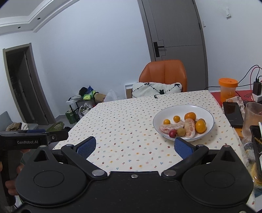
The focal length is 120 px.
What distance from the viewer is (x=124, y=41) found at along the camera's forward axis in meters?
1.70

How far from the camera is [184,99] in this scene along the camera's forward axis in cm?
59.3

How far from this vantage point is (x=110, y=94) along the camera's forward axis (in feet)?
6.16

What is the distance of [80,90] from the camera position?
2077 mm

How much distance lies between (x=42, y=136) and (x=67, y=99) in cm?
262.3

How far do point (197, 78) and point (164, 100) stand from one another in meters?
1.45

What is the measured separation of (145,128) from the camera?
0.45m

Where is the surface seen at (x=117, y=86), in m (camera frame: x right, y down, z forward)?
(-0.296, -0.367, 2.059)

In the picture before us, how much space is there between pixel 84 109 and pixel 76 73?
0.74m

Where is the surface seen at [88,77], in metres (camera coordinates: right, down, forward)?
(-0.847, -0.559, 2.074)

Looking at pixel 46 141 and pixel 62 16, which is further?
pixel 62 16

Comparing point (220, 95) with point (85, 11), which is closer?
point (220, 95)

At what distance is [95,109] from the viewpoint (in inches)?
28.50

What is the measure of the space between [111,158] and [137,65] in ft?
5.63

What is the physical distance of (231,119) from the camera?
0.34 metres

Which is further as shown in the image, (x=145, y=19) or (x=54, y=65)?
(x=54, y=65)

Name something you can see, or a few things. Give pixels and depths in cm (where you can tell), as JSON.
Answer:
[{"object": "orange cup", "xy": [227, 89], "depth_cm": 42.9}, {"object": "ribbed glass", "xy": [252, 118]}, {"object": "white bowl", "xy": [170, 112], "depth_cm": 46.1}, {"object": "black phone", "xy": [232, 113], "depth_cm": 35.8}, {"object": "flowered cloth", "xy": [127, 121], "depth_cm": 52.4}, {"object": "red fruit", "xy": [172, 133], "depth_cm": 34.9}]

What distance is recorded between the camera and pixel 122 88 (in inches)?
80.77
